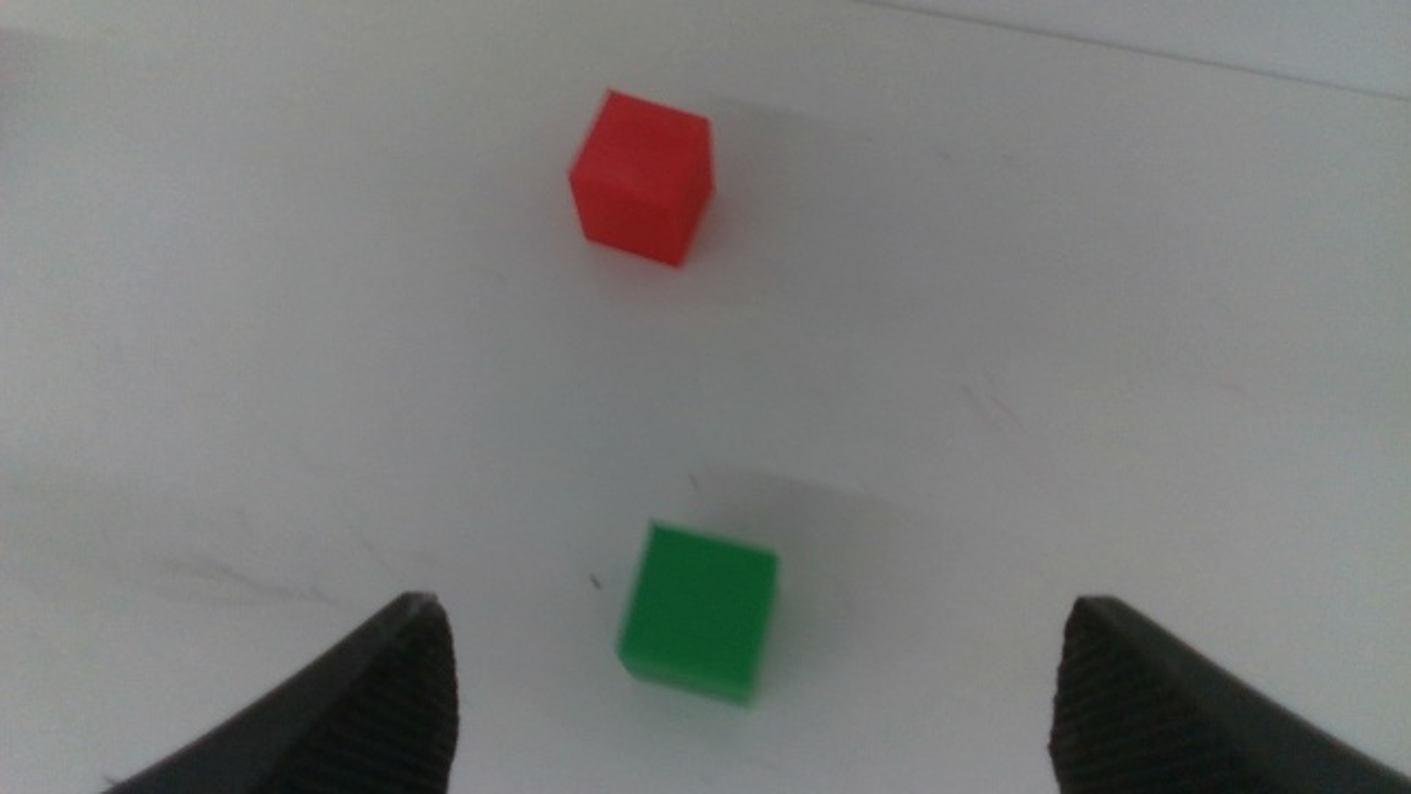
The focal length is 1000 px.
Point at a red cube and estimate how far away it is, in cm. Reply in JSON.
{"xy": [642, 175], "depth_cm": 45.2}
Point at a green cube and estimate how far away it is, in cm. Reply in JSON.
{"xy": [699, 609], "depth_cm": 36.8}
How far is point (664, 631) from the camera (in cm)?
36.6
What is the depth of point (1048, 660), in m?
0.41
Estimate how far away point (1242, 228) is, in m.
0.49
